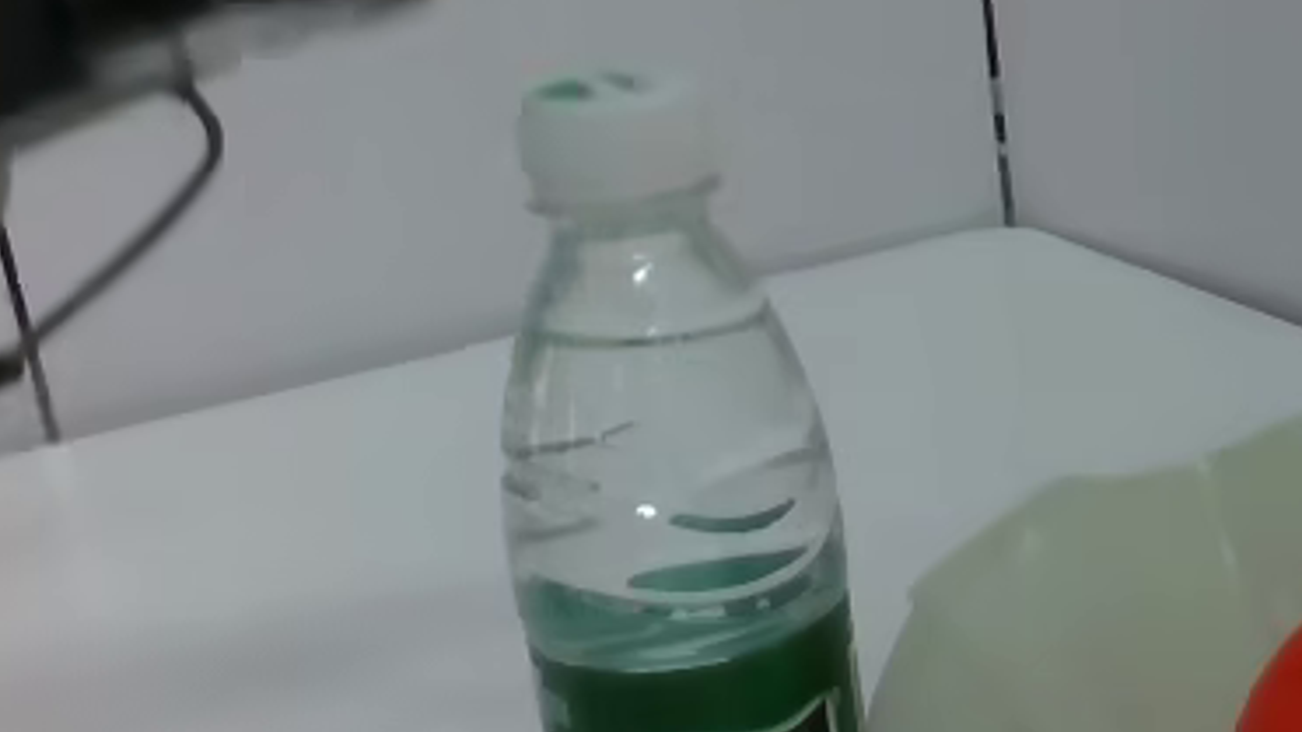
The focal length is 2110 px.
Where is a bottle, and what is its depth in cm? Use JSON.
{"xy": [670, 478], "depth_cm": 36.1}
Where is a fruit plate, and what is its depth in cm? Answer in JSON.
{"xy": [1079, 653], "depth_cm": 46.7}
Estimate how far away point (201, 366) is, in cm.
82.3
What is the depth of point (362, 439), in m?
0.754
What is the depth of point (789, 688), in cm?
37.2
